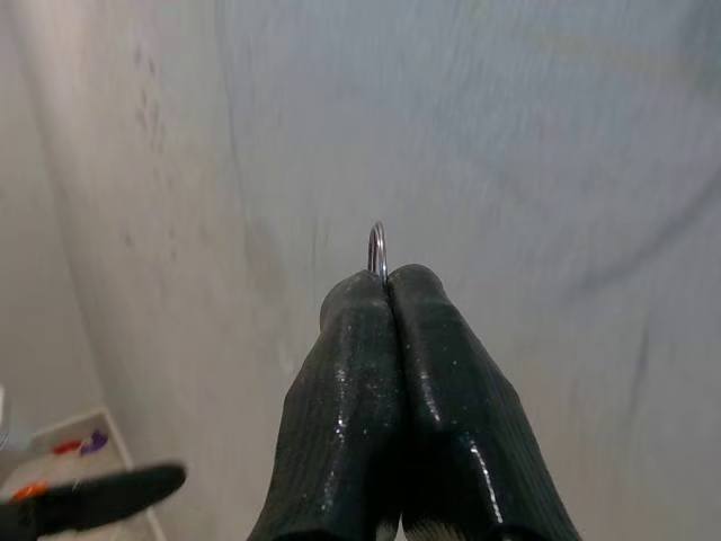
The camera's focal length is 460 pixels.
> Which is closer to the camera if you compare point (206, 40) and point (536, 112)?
Point (536, 112)
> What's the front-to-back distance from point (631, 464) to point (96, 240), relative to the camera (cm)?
80.0 centimeters
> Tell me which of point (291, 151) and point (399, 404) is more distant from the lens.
Point (291, 151)
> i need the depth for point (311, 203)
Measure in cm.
25.4 centimeters
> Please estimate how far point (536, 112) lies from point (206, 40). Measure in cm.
26.3 centimeters
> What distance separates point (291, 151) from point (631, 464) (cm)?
21.4 centimeters
